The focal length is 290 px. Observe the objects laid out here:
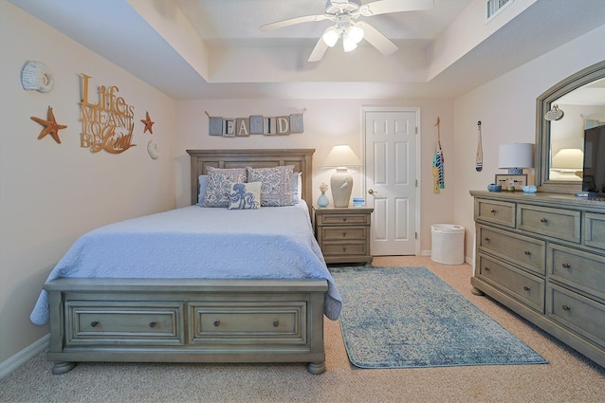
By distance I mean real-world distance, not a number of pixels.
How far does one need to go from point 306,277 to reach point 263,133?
8.95ft

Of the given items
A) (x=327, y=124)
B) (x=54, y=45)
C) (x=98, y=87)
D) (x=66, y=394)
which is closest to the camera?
(x=66, y=394)

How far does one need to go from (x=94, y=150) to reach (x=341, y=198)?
268 cm

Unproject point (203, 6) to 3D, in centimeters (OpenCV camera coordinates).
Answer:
(-83, -164, 244)

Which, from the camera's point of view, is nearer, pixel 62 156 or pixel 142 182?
pixel 62 156

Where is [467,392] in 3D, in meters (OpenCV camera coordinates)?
(0.85, 0.98, 1.50)

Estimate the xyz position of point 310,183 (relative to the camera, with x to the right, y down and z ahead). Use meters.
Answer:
(0.11, -0.25, 3.94)

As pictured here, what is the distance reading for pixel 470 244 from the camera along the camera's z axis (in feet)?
12.2

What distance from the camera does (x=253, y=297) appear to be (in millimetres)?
1646

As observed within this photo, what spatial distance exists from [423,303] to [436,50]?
2.58 m

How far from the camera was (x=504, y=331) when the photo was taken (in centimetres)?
207

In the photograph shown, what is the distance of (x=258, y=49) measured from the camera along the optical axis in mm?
3227

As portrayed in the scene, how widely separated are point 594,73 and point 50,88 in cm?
389

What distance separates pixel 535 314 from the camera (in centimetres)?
204

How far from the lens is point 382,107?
4.04 m

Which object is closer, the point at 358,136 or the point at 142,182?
the point at 142,182

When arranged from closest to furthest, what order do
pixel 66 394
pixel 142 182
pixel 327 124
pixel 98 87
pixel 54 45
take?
pixel 66 394 → pixel 54 45 → pixel 98 87 → pixel 142 182 → pixel 327 124

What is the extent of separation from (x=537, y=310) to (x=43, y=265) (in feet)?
11.2

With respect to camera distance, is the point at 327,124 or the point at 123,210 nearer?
the point at 123,210

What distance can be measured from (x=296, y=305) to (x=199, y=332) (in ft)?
1.90

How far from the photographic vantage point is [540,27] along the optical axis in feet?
6.89

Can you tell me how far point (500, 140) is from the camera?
10.4ft

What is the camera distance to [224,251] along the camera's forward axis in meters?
1.73
